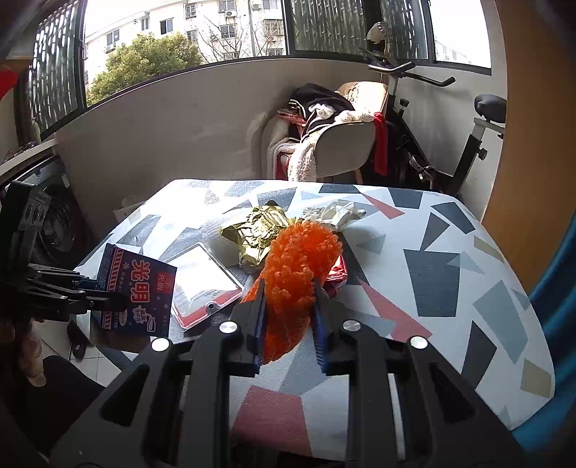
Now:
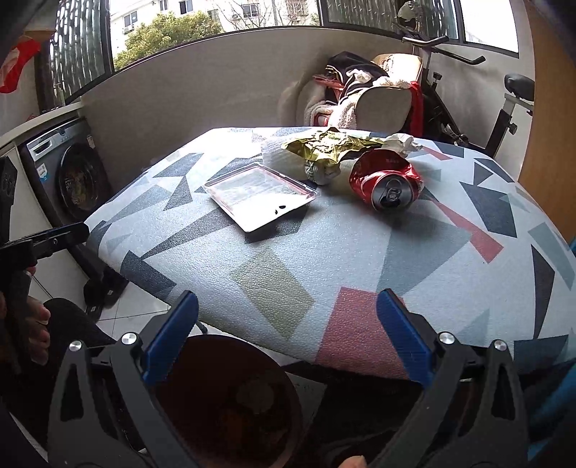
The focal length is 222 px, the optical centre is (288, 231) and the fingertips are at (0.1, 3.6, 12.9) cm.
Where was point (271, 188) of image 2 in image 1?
[206, 280]
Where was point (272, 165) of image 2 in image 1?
[211, 248]
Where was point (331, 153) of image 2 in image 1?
[257, 249]
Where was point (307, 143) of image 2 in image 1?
[240, 230]
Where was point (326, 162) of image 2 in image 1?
[251, 259]
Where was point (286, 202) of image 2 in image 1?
[214, 301]
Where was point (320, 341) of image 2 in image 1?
[234, 423]
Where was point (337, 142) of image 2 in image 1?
[263, 234]
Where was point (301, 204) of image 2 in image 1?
[228, 303]
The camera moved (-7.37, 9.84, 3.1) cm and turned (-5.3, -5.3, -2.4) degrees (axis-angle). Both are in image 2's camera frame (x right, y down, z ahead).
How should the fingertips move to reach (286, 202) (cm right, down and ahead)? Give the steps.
Match in image 1: (214, 301)
Lens distortion: small
Without the rotation = (214, 301) rotated by (5.3, 5.3, 2.4) degrees = (235, 275)
Parallax in y = 275 - 202 = 73 px
Pixels from centre = 275 - 231 = 44 px
Depth = (focal length * move down - pixels from centre * move ahead) / parallax = (222 * 9.84 - 44 * 3.1) / 73 = (2184.48 - 136.4) / 73 = 2048.08 / 73 = 28.1 cm
Right of the camera = (x - centre x) * depth / focal length = (286 - 288) * 28.1 / 222 = -0.3 cm
Down from the camera = (y - centre y) * depth / focal length = (202 - 231) * 28.1 / 222 = -3.7 cm
From the fingertips = (right, down, depth) - fingertips = (-0.3, -3.7, 28.1) - (0.1, 3.6, 12.9) = (-0.4, -7.3, 15.2) cm
Between the fingers? no
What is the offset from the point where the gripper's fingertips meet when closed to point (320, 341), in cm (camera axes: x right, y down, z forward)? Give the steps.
Match in image 1: (234, 423)
Lens distortion: too large to triangulate
Depth by eye: about 15.2 cm
Right of the camera: about 2.4 cm
Down from the camera: about 8.4 cm
From the fingertips = (right, down, depth) - fingertips = (2.4, 8.4, 15.2) - (0.1, 3.6, 12.9) = (2.3, 4.8, 2.3) cm
Between the fingers? no
